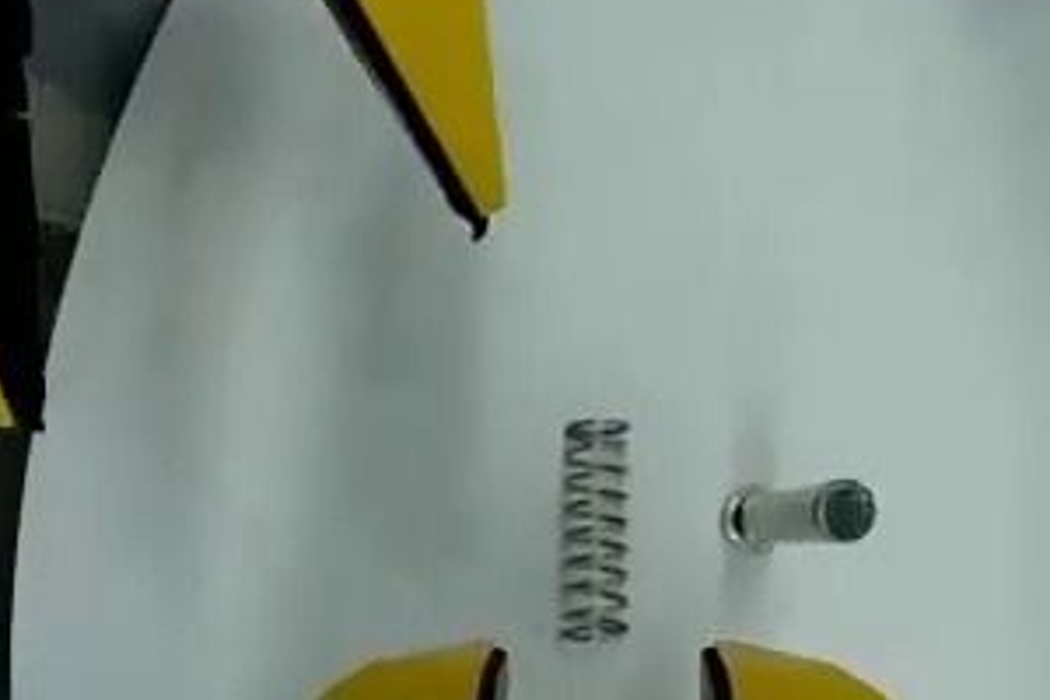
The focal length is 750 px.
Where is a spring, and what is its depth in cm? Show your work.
Location: (593, 502)
Edge pixels: (595, 421), (595, 642)
Size in pixels = 642 - 421 = 221 px
Actual size ≈ 5.2 cm
Depth = focal length × actual size / size in pixels = 750 × 5.2 / 221 = 17.6 cm
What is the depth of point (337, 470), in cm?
16.9
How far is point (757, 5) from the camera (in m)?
0.218
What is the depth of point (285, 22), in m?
0.203
